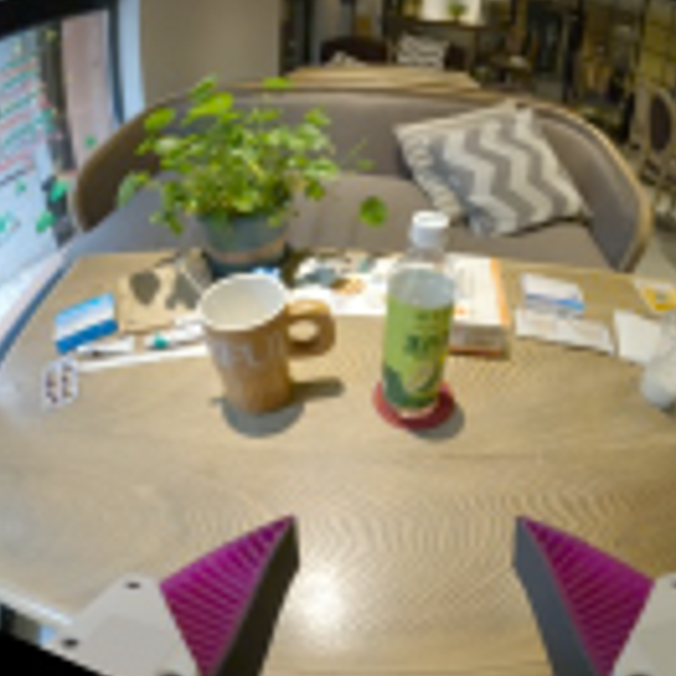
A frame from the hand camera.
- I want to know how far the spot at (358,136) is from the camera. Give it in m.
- 1.454 meters
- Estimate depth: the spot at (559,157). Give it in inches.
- 50.6 inches
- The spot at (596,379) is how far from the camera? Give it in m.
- 0.509 meters
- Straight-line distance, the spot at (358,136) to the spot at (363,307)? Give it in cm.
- 105.4 centimeters
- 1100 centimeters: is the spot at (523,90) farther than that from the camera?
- no
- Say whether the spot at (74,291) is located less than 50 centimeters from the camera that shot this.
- no
